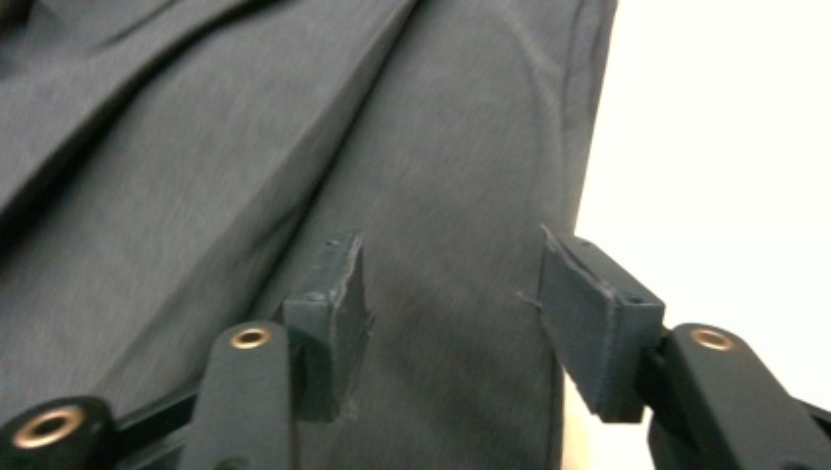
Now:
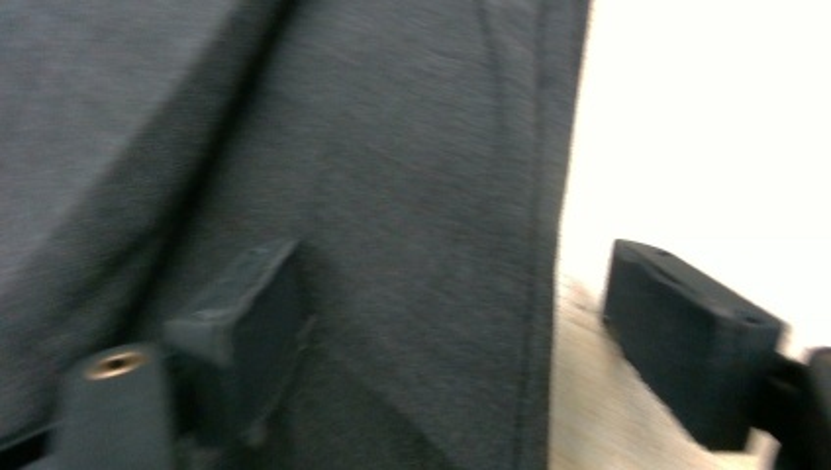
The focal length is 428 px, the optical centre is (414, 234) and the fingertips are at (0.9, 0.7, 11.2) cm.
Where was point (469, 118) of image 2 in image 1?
[513, 141]
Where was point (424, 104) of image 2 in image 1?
[480, 129]
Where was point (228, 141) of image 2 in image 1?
[340, 158]
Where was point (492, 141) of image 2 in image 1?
[531, 160]
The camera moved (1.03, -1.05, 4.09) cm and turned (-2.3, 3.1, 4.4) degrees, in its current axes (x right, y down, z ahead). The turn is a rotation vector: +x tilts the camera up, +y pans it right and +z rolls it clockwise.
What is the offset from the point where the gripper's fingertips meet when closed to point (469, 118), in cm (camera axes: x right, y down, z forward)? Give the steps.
Match in image 1: (513, 141)
Lens distortion: small
Without the rotation = (513, 141) rotated by (2.3, -3.1, -4.4) degrees = (482, 117)
Disparity in x = 482 - 469 = 13 px
Pixels from centre = 482 - 414 = 68 px
Depth = (focal length * move right - pixels from centre * move ahead) / disparity = (428 * 1.03 - 68 * 4.09) / 13 = (440.84 - 278.12) / 13 = 162.72 / 13 = 12.5 cm
Right of the camera = (x - centre x) * depth / focal length = (469 - 414) * 12.5 / 428 = 1.6 cm
Down from the camera = (y - centre y) * depth / focal length = (118 - 234) * 12.5 / 428 = -3.4 cm
From the fingertips = (right, down, depth) - fingertips = (1.6, -3.4, 12.5) - (0.9, 0.7, 11.2) = (0.7, -4.1, 1.3) cm
Between the fingers? no
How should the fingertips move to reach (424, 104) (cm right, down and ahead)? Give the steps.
Match in image 1: (480, 129)
Lens distortion: small
Without the rotation = (480, 129) rotated by (2.3, -3.1, -4.4) degrees = (448, 107)
Disparity in x = 448 - 424 = 24 px
Pixels from centre = 448 - 414 = 34 px
Depth = (focal length * move right - pixels from centre * move ahead) / disparity = (428 * 1.03 - 34 * 4.09) / 24 = (440.84 - 139.06) / 24 = 301.78 / 24 = 12.6 cm
Right of the camera = (x - centre x) * depth / focal length = (424 - 414) * 12.6 / 428 = 0.3 cm
Down from the camera = (y - centre y) * depth / focal length = (104 - 234) * 12.6 / 428 = -3.8 cm
From the fingertips = (right, down, depth) - fingertips = (0.3, -3.8, 12.6) - (0.9, 0.7, 11.2) = (-0.6, -4.5, 1.4) cm
Between the fingers? no
